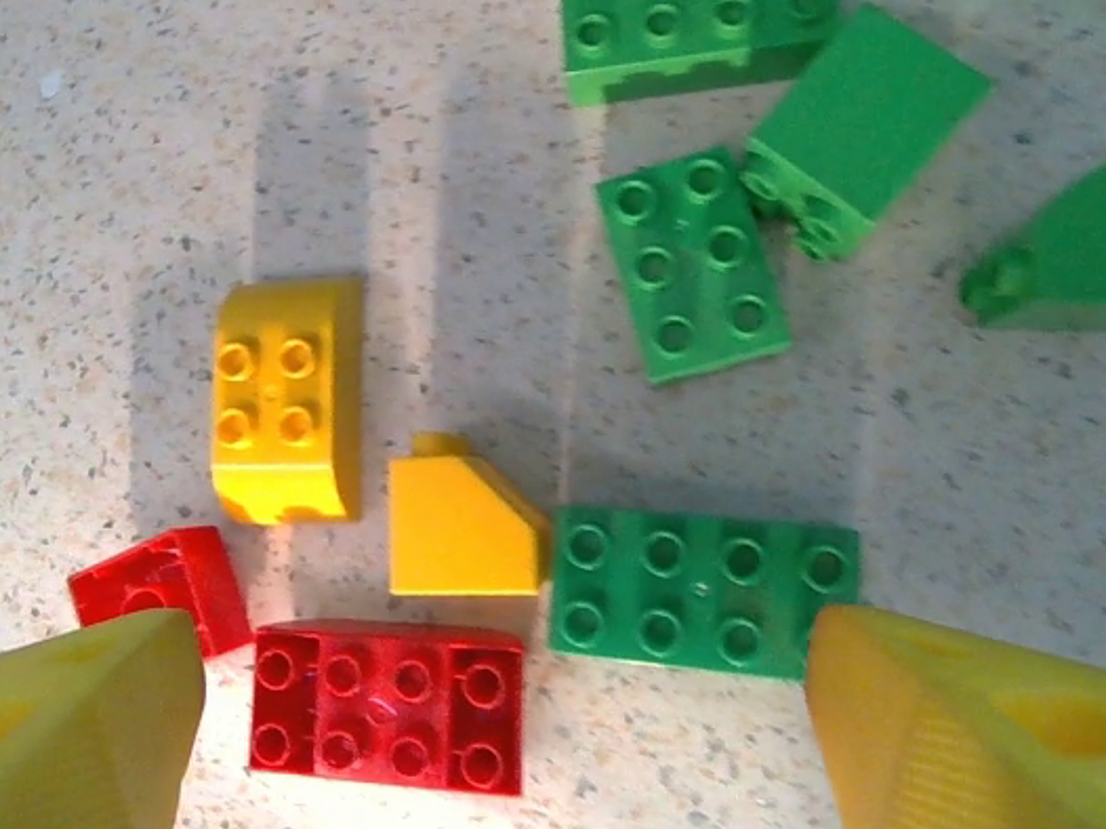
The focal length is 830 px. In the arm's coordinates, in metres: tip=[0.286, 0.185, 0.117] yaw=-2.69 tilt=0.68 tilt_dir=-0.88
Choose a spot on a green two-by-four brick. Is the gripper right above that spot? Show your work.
Green two-by-four brick: pixel (705, 585)
Going straight down, the gripper lands at: (578, 583)
Gap right in the image: about 0.026 m
Gap up in the image: about -0.001 m
Image right, in the arm's axes = (cos(yaw), sin(yaw)) = (cos(-2.69), sin(-2.69)) = (-0.900, -0.436)
Image up, in the arm's axes = (-sin(yaw), cos(yaw)) = (0.436, -0.900)
Move = gap right * image right + gap up * image up = 0.026 * (-0.900, -0.436) + (-0.001) * (0.436, -0.900) = (-0.024, -0.010) m
Goal = tip + move = (0.286, 0.185) + (-0.024, -0.010) = (0.262, 0.175) m
Length of the move = sqrt((-0.024)^2 + (-0.010)^2) = 0.026 m
Lined up (within 0.02 m)? 0.026 >= 0.02, so no
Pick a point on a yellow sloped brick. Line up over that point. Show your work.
Yellow sloped brick: pixel (461, 527)
Going straight down, the gripper lands at: (578, 583)
Gap right in the image: about -0.023 m
Gap up in the image: about 0.012 m
Image right, in the arm's axes = (cos(yaw), sin(yaw)) = (cos(-2.69), sin(-2.69)) = (-0.900, -0.436)
Image up, in the arm's axes = (-sin(yaw), cos(yaw)) = (0.436, -0.900)
Move = gap right * image right + gap up * image up = -0.023 * (-0.900, -0.436) + 0.012 * (0.436, -0.900) = (0.026, -0.001) m
Goal = tip + move = (0.286, 0.185) + (0.026, -0.001) = (0.312, 0.184) m
Length of the move = sqrt(0.026^2 + (-0.001)^2) = 0.026 m
Lined up already (within 0.02 m)? 0.026 >= 0.02, so no
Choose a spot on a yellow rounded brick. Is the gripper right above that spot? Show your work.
Yellow rounded brick: pixel (291, 396)
Going straight down, the gripper lands at: (578, 583)
Gap right in the image: about -0.068 m
Gap up in the image: about 0.043 m
Image right, in the arm's axes = (cos(yaw), sin(yaw)) = (cos(-2.69), sin(-2.69)) = (-0.900, -0.436)
Image up, in the arm's axes = (-sin(yaw), cos(yaw)) = (0.436, -0.900)
Move = gap right * image right + gap up * image up = -0.068 * (-0.900, -0.436) + 0.043 * (0.436, -0.900) = (0.080, -0.009) m
Goal = tip + move = (0.286, 0.185) + (0.080, -0.009) = (0.366, 0.176) m
Length of the move = sqrt(0.080^2 + (-0.009)^2) = 0.081 m
Lined up (within 0.02 m)? 0.081 >= 0.02, so no
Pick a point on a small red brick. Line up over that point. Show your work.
Small red brick: pixel (160, 585)
Going straight down, the gripper lands at: (578, 583)
Gap right in the image: about -0.100 m
Gap up in the image: about -0.002 m
Image right, in the arm's axes = (cos(yaw), sin(yaw)) = (cos(-2.69), sin(-2.69)) = (-0.900, -0.436)
Image up, in the arm's axes = (-sin(yaw), cos(yaw)) = (0.436, -0.900)
Move = gap right * image right + gap up * image up = -0.100 * (-0.900, -0.436) + (-0.002) * (0.436, -0.900) = (0.089, 0.045) m
Goal = tip + move = (0.286, 0.185) + (0.089, 0.045) = (0.375, 0.230) m
Length of the move = sqrt(0.089^2 + 0.045^2) = 0.100 m
Lined up already (within 0.02 m)? 0.100 >= 0.02, so no
